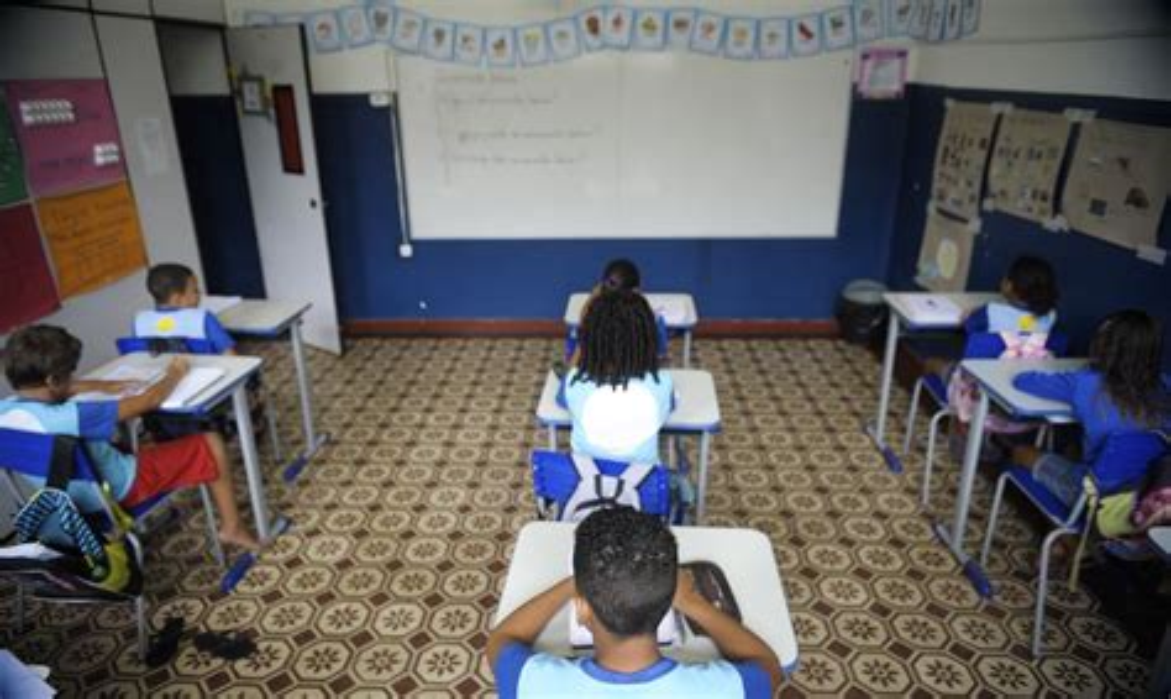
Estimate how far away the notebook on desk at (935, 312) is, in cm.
343.4
